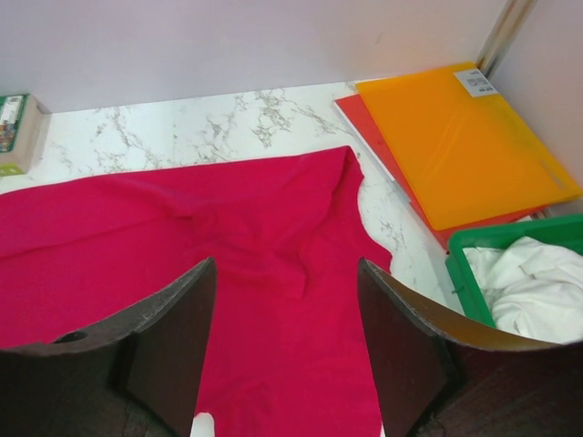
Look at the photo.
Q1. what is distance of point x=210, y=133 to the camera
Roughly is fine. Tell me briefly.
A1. Estimated at 596 millimetres.

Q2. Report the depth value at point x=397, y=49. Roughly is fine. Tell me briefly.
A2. 617 millimetres, roughly.

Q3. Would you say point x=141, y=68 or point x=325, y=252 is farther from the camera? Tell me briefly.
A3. Point x=141, y=68 is farther.

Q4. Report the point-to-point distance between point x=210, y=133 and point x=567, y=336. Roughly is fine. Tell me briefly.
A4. About 560 millimetres, straight-line.

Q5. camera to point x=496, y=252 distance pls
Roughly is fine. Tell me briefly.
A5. 467 millimetres or so.

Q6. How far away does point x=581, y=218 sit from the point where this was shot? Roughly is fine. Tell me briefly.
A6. It's about 443 millimetres away.

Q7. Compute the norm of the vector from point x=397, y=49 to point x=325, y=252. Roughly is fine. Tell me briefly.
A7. It's about 393 millimetres.

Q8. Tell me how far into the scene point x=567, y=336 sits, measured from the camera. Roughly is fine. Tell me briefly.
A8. About 397 millimetres.

